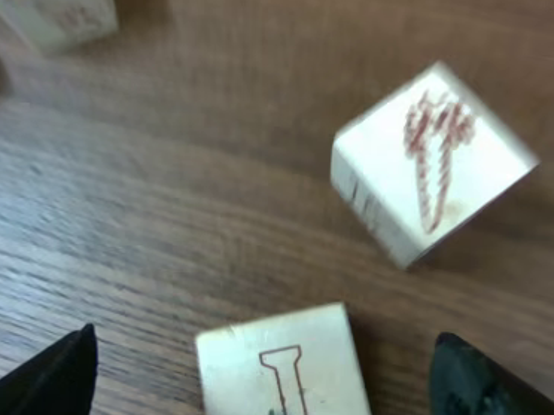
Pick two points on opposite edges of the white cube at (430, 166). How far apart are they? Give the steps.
Actual size ≈ 3.0 cm
Edges: (380, 102), (469, 216)
Apparent size = √((469 − 380)² + (216 − 102)²) = 145 px
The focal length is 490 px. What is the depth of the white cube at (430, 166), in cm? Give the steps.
Distance = focal length × actual size / apparent size = 490 × 3.0 / 145 = 10.1 cm
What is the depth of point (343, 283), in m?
0.124
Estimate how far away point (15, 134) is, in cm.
14.8
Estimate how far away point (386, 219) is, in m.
0.107
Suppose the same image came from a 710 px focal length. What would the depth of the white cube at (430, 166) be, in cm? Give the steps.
Distance = focal length × actual size / apparent size = 710 × 3.0 / 145 = 14.7 cm
